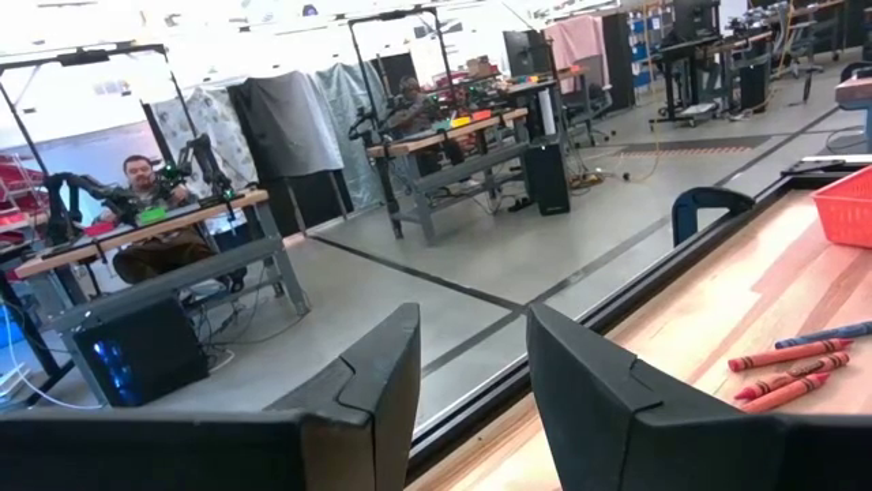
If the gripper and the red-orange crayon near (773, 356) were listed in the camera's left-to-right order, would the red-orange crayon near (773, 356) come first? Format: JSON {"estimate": "no"}
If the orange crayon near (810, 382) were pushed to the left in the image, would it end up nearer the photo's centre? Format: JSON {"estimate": "yes"}
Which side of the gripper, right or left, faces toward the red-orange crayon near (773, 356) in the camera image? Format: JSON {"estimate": "right"}
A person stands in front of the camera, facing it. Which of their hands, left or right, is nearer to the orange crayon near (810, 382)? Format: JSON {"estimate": "left"}
